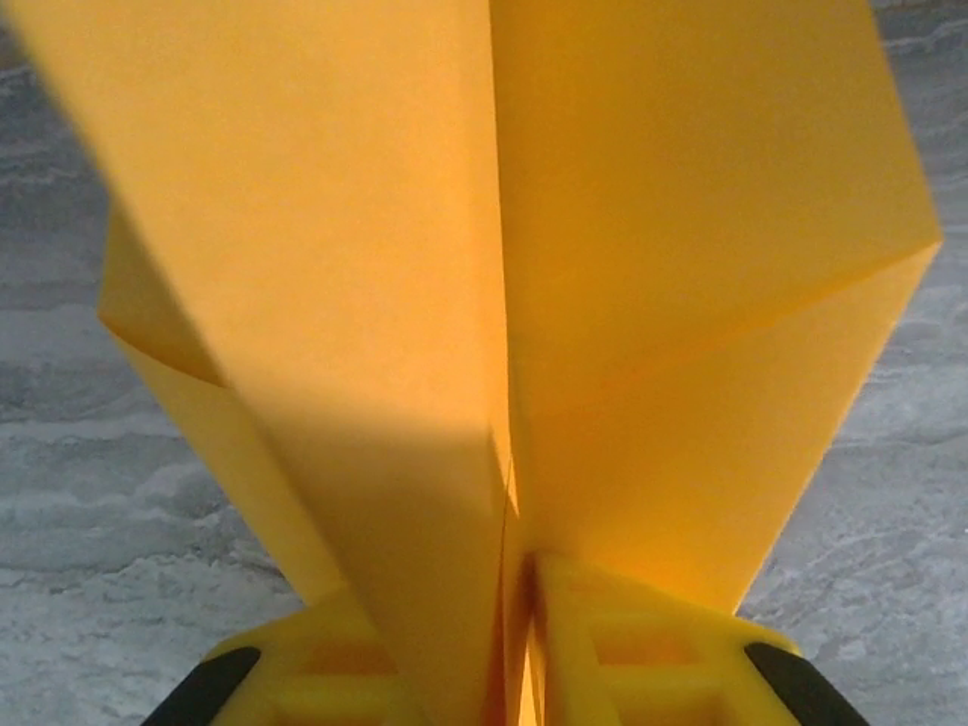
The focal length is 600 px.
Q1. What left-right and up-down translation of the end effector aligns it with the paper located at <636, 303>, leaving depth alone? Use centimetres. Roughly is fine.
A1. Approximately 2 cm to the right and 5 cm up.

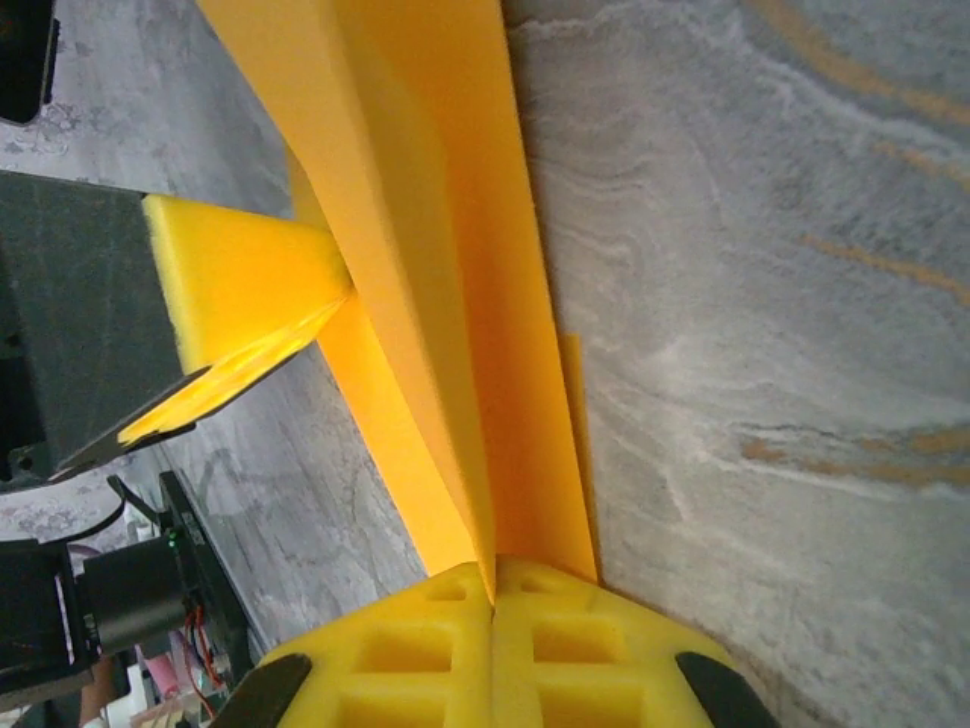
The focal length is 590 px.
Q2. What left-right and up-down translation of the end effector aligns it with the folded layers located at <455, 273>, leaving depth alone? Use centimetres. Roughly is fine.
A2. Approximately 1 cm to the left and 5 cm up.

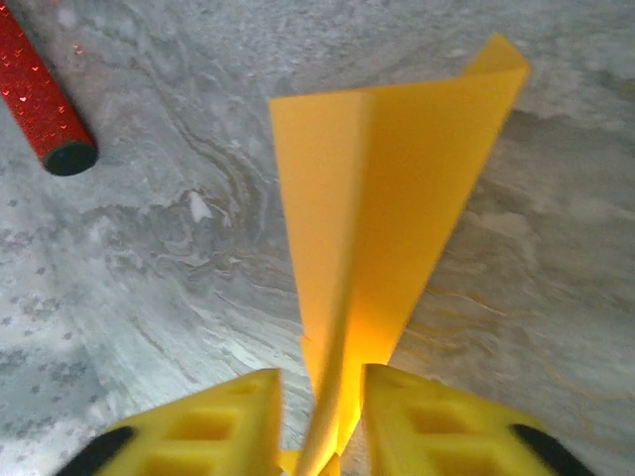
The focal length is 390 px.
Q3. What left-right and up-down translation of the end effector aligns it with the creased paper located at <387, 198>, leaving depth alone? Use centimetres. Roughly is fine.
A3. Approximately 2 cm to the right and 3 cm up.

